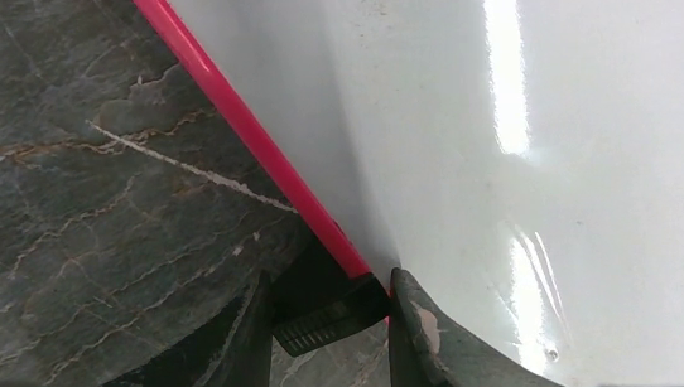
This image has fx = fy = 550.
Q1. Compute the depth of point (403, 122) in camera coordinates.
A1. Estimated at 15.4 cm.

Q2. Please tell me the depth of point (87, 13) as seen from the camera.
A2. Estimated at 13.0 cm.

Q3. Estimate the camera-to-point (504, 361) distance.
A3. Point (504, 361) sits about 8.6 cm away.

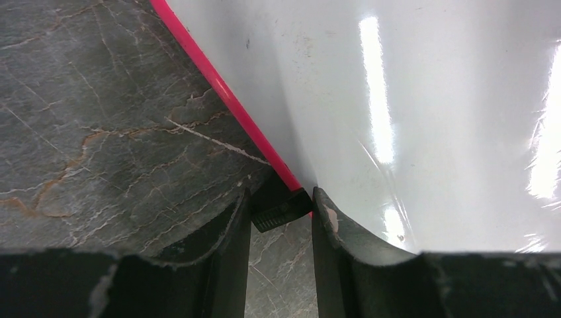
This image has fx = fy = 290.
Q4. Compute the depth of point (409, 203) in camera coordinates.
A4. Estimated at 18.2 cm.

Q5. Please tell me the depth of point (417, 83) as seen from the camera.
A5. Estimated at 16.2 cm.

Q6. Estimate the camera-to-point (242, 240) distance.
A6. Point (242, 240) sits about 10.6 cm away.

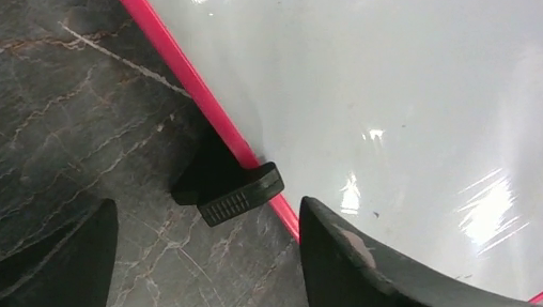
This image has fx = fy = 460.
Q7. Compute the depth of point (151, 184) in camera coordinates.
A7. Estimated at 16.2 cm.

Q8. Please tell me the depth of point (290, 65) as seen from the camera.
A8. Estimated at 16.6 cm.

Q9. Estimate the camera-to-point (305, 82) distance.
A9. Point (305, 82) sits about 17.2 cm away.

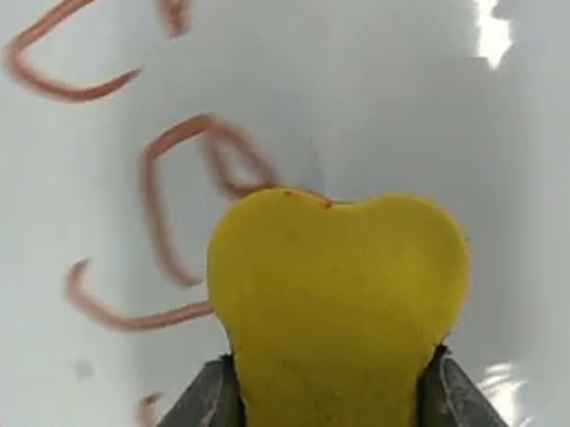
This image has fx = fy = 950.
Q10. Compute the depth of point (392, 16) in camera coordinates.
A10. Estimated at 17.8 cm.

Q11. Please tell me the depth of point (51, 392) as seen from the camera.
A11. Estimated at 21.7 cm.

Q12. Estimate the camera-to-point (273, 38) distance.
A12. Point (273, 38) sits about 18.5 cm away.

